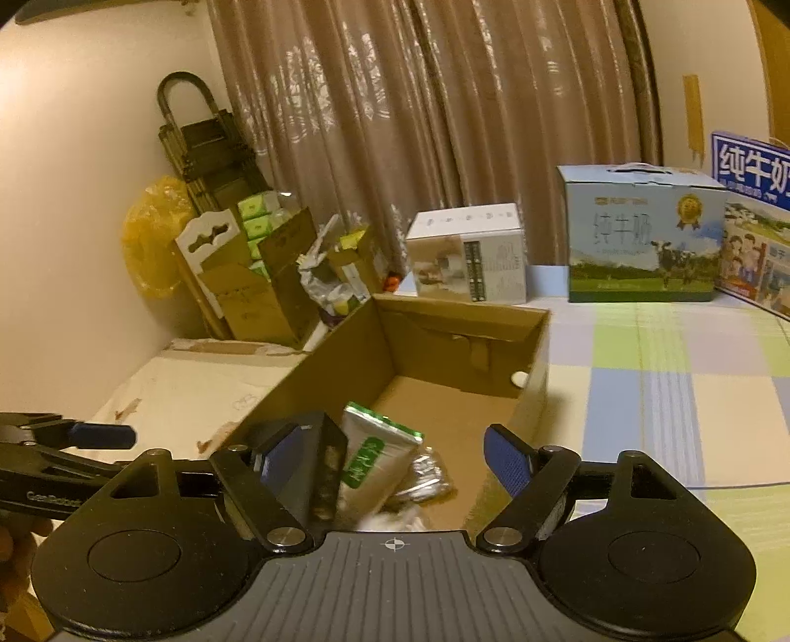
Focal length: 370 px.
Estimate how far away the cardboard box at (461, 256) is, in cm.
57.9
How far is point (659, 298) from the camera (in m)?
0.485
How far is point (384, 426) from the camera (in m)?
0.356
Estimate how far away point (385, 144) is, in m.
1.414
